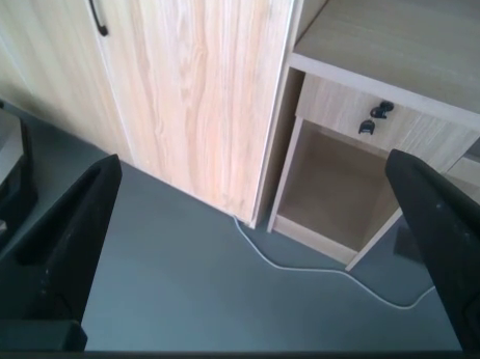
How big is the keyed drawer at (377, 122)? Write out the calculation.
True size ≈ 28.7 cm
Edge pixels: (300, 95), (464, 153)
Apparent size = √((464 - 300)² + (153 - 95)²) = 174 px
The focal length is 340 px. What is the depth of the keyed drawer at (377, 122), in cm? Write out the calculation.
Distance from the camera = focal length · true size / apparent size = 340 · 28.7 / 174 = 56.1 cm
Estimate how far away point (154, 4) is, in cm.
61.1
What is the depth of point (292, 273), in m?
1.038
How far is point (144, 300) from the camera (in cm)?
97.0
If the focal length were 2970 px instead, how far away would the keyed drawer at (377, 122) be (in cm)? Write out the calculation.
Distance from the camera = focal length · true size / apparent size = 2970 · 28.7 / 174 = 489.9 cm
